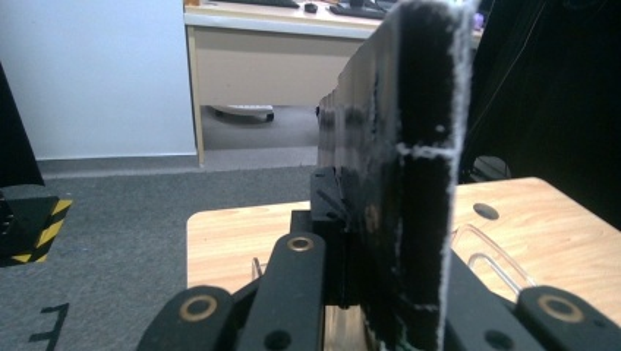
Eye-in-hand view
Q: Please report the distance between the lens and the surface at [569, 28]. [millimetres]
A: I'd say 1322 millimetres.
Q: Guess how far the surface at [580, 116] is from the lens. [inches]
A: That's 53.5 inches.
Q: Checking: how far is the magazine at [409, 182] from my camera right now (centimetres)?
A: Somewhere near 4.5 centimetres.
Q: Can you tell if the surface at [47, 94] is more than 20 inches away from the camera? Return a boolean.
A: True
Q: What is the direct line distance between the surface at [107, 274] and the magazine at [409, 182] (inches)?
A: It's about 50.3 inches.
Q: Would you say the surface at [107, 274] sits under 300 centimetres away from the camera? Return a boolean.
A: True
